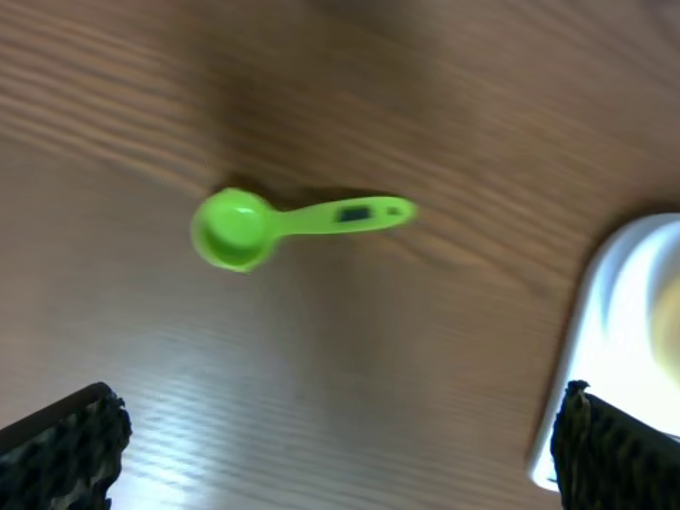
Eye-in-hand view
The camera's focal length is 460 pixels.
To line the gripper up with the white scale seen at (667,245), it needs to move 0.22 metres to the right.
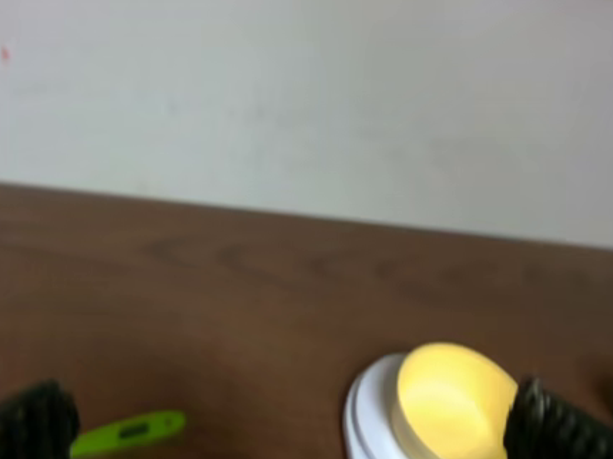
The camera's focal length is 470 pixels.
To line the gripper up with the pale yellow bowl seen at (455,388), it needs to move 0.14 metres to the right.
